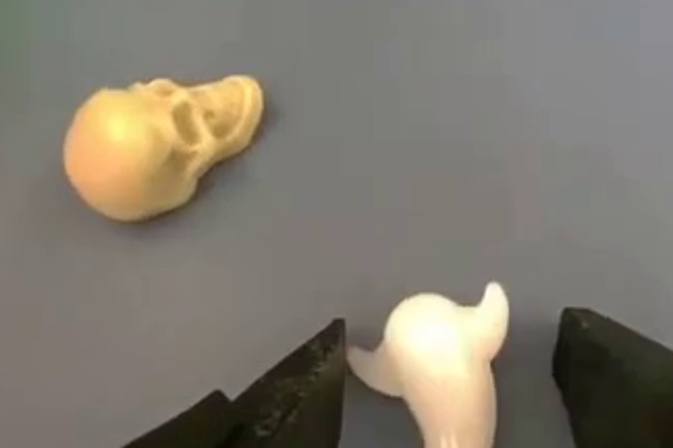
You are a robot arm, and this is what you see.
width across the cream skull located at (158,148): 22 millimeters
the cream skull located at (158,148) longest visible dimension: 31 millimeters
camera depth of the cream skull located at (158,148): 109 millimeters
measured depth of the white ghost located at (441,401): 102 millimeters
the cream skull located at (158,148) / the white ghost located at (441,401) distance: 60 millimeters
